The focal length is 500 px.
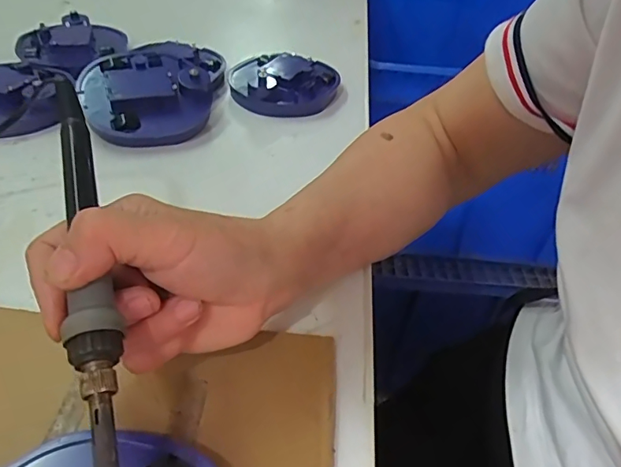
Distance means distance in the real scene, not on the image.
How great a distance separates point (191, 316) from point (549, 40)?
9.75 inches

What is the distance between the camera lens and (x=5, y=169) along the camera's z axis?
0.374 m

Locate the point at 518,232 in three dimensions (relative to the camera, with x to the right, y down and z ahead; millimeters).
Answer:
(362, -2, 868)

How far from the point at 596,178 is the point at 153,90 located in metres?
0.340

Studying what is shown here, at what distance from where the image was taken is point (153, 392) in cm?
25.0

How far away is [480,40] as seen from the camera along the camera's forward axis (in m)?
1.046

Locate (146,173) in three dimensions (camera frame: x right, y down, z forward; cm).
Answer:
(-13.1, -4.8, 40.0)

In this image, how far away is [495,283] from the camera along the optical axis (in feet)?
2.855

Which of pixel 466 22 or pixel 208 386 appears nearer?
pixel 208 386

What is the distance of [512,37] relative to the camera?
12.18 inches

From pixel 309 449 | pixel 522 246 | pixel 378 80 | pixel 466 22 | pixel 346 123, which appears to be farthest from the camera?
pixel 466 22

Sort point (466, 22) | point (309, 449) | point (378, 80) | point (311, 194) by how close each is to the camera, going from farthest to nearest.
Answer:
point (466, 22) → point (378, 80) → point (311, 194) → point (309, 449)

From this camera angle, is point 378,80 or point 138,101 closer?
point 138,101

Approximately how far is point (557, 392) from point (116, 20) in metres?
1.029

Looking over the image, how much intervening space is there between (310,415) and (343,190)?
5.04 inches

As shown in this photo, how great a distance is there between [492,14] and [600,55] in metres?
0.899

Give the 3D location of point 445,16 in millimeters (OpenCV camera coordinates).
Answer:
(276, -444, 1020)

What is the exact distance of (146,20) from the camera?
1062 millimetres

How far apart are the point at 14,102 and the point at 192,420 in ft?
1.077

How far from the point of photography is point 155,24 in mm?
1100

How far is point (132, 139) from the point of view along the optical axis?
410 mm

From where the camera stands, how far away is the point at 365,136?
35.7 cm

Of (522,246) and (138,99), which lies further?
(522,246)
